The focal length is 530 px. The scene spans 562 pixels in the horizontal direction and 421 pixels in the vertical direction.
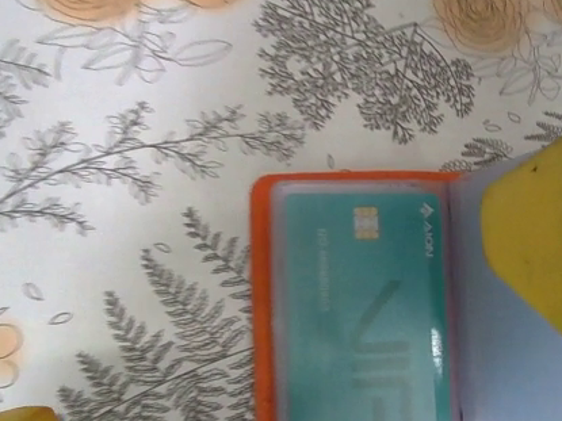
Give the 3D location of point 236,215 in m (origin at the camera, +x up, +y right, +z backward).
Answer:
(-0.002, -0.015, -0.184)

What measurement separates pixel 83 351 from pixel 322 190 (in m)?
0.09

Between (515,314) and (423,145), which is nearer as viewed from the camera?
(515,314)

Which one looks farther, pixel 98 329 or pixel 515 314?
pixel 98 329

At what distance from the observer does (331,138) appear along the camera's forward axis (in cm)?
19.2

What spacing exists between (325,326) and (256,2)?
120 mm

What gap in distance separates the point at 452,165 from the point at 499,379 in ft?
0.26

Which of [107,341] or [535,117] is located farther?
[535,117]

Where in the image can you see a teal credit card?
[363, 322]

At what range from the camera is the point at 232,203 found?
0.18 m

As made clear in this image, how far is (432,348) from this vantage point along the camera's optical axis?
17.1 centimetres

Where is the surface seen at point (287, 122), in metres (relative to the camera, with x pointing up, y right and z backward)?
(0.031, 0.003, -0.191)

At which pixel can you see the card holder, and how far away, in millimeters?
(266, 317), 176 millimeters

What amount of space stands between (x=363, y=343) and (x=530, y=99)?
11.7cm

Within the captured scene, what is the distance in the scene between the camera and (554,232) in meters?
0.07

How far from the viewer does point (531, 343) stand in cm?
14.4

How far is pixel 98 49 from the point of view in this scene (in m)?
0.19

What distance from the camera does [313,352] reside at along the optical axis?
16.8 cm

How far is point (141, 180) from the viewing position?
0.599 feet
